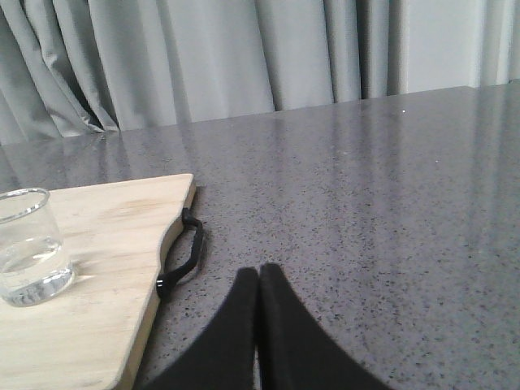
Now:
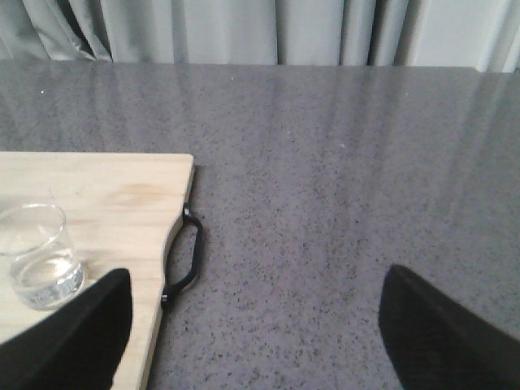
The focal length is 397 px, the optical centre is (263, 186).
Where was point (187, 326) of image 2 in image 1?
[187, 311]
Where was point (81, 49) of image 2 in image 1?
[90, 122]
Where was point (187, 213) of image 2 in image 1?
[187, 217]
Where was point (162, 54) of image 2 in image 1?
[166, 118]
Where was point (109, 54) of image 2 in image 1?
[116, 125]
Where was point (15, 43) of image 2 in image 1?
[29, 126]
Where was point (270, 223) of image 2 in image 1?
[275, 218]
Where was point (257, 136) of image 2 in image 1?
[258, 159]
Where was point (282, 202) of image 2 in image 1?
[287, 201]
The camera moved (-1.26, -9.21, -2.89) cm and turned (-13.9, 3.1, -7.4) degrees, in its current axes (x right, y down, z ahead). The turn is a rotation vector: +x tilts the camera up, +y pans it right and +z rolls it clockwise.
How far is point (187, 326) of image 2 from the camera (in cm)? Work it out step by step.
In image 1: (187, 311)
Lens distortion: small
With the camera's turn undone = (187, 311) rotated by (13.9, -3.1, 7.4) degrees = (159, 200)
Disparity in y = 200 - 326 = -126 px
Pixels from centre = 200 - 186 = 14 px
Depth = (focal length * move down - pixels from centre * move ahead) / disparity = (397 * (-9.21) - 14 * (-2.89)) / (-126) = (-3656.37 - (-40.46)) / (-126) = -3615.91 / (-126) = 28.7 cm
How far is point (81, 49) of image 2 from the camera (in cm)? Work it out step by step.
In image 1: (90, 122)
Lens distortion: small
With the camera's turn undone = (90, 122) rotated by (13.9, -3.1, 7.4) degrees = (66, -13)
Disparity in y = -13 - 49 = -62 px
Pixels from centre = -13 - 186 = -199 px
Depth = (focal length * move down - pixels from centre * move ahead) / disparity = (397 * (-9.21) - (-199) * (-2.89)) / (-62) = (-3656.37 - 575.11) / (-62) = -4231.48 / (-62) = 68.2 cm
